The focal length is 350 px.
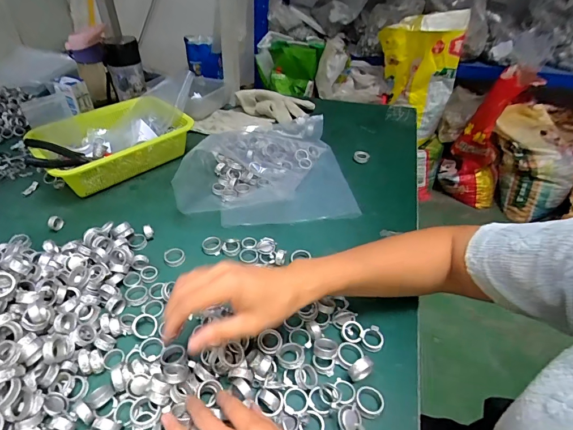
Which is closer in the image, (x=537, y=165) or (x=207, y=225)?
(x=207, y=225)

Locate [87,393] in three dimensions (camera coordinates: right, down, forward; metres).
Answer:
(-0.200, 0.179, 0.331)

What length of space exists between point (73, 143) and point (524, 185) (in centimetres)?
178.9

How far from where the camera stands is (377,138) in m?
0.73

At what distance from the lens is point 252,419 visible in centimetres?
27.1

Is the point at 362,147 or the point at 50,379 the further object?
the point at 362,147

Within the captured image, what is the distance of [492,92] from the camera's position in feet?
4.72

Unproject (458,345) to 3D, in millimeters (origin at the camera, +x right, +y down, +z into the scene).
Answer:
(574, 442, 1230)

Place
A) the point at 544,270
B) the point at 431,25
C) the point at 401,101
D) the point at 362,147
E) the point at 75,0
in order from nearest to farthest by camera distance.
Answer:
the point at 544,270
the point at 362,147
the point at 431,25
the point at 401,101
the point at 75,0

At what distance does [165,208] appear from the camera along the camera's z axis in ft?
1.87

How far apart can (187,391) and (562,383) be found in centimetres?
29.9

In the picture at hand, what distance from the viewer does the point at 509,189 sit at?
1.69m

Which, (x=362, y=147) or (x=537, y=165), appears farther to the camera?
(x=537, y=165)

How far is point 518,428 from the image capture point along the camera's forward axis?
250mm

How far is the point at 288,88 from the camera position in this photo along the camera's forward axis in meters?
1.72

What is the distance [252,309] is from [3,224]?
48.4cm

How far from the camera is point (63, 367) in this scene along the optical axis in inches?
13.37

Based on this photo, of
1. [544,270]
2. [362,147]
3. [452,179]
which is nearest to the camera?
[544,270]

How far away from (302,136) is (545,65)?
145.0cm

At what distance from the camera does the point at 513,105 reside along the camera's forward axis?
1673 millimetres

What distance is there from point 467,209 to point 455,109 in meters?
0.48

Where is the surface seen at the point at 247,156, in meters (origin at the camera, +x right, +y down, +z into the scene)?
(-0.078, -0.114, 0.658)

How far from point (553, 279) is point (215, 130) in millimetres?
635
